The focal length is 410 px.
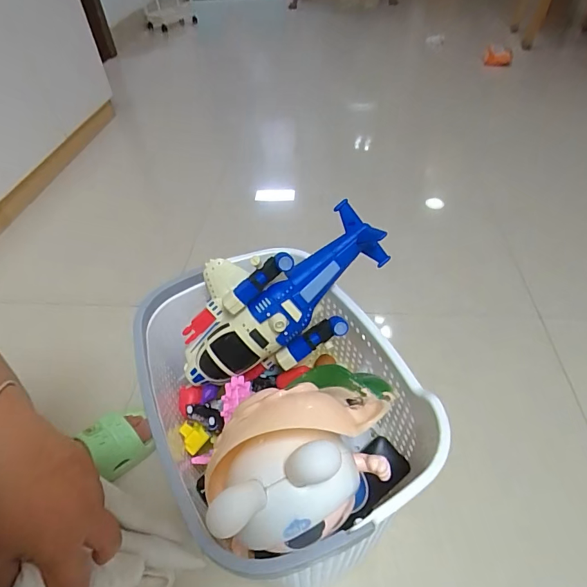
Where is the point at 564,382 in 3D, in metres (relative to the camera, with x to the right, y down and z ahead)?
(0.528, 0.172, 0.801)

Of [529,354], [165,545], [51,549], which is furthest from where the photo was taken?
[529,354]

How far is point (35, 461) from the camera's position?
25.3cm

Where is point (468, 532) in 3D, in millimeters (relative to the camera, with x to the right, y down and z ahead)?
(329, 448, 772)

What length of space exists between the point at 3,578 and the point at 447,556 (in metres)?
0.753

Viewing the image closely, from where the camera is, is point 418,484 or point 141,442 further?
point 141,442

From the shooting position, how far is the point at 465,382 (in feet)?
2.803

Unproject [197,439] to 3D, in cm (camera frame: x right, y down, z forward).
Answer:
(-11.1, 16.8, 47.4)

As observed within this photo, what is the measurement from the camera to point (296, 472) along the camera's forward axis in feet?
0.885

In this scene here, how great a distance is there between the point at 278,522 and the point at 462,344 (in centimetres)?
71.5

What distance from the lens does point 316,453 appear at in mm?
268

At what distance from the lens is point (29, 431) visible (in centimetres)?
26.3

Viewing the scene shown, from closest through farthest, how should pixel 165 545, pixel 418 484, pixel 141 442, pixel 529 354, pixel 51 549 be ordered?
pixel 51 549 < pixel 418 484 < pixel 165 545 < pixel 141 442 < pixel 529 354

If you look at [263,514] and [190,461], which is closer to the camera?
[263,514]

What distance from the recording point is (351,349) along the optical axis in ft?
1.735

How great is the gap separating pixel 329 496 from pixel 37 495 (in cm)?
18.3

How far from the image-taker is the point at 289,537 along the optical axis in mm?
277

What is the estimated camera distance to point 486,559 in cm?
73.9

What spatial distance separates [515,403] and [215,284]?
66.8 centimetres

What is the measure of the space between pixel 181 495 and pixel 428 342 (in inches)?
26.43

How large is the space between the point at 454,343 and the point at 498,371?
0.327 ft

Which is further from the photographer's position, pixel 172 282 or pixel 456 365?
pixel 456 365

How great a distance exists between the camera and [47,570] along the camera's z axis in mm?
252
